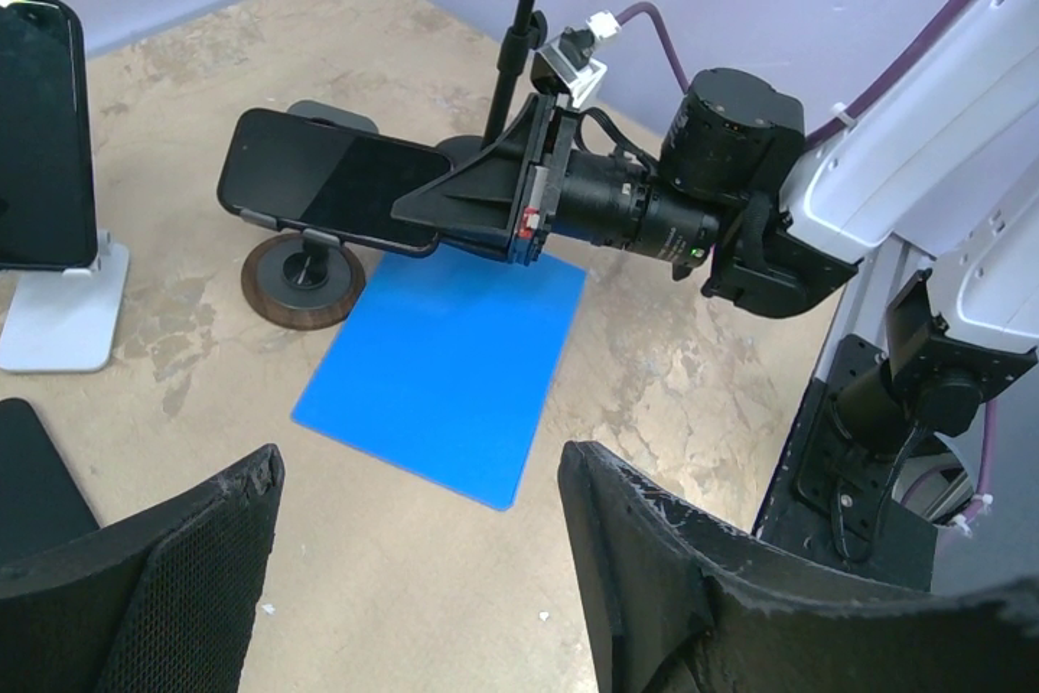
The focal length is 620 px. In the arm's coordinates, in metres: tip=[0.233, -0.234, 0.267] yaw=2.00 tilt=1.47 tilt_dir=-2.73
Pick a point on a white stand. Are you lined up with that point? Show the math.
White stand: at (55, 340)
Going straight down, the gripper lands at: (367, 660)
Offset right in the image ~ -0.224 m
Offset up in the image ~ 0.179 m
Image right, in the arm's axes = (cos(yaw), sin(yaw)) = (cos(2.00), sin(2.00)) = (-0.416, 0.909)
Image up, in the arm's axes = (-sin(yaw), cos(yaw)) = (-0.909, -0.416)
Move = offset right * image right + offset up * image up = -0.224 * (-0.416, 0.909) + 0.179 * (-0.909, -0.416) = (-0.070, -0.278) m
New position = tip + move = (0.233, -0.234) + (-0.070, -0.278) = (0.163, -0.512) m
Distance to move = sqrt((-0.070)**2 + (-0.278)**2) = 0.287 m
Lined up (within 0.02 m)? 0.287 >= 0.02, so no
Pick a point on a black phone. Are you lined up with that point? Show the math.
Black phone: at (0, 44)
Going straight down, the gripper lands at: (367, 660)
Offset right in the image ~ -0.235 m
Offset up in the image ~ 0.264 m
Image right, in the arm's axes = (cos(yaw), sin(yaw)) = (cos(2.00), sin(2.00)) = (-0.416, 0.909)
Image up, in the arm's axes = (-sin(yaw), cos(yaw)) = (-0.909, -0.416)
Move = offset right * image right + offset up * image up = -0.235 * (-0.416, 0.909) + 0.264 * (-0.909, -0.416) = (-0.142, -0.323) m
New position = tip + move = (0.233, -0.234) + (-0.142, -0.323) = (0.091, -0.557) m
Distance to move = sqrt((-0.142)**2 + (-0.323)**2) = 0.353 m
Lined up (within 0.02 m)? 0.353 >= 0.02, so no
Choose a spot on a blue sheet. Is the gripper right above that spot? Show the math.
Blue sheet: at (424, 393)
Going straight down, the gripper lands at: (367, 660)
Offset right in the image ~ 0.023 m
Offset up in the image ~ 0.176 m
Image right, in the arm's axes = (cos(yaw), sin(yaw)) = (cos(2.00), sin(2.00)) = (-0.416, 0.909)
Image up, in the arm's axes = (-sin(yaw), cos(yaw)) = (-0.909, -0.416)
Move = offset right * image right + offset up * image up = 0.023 * (-0.416, 0.909) + 0.176 * (-0.909, -0.416) = (-0.170, -0.052) m
New position = tip + move = (0.233, -0.234) + (-0.170, -0.052) = (0.063, -0.286) m
Distance to move = sqrt((-0.170)**2 + (-0.052)**2) = 0.178 m
Lined up (within 0.02 m)? 0.178 >= 0.02, so no
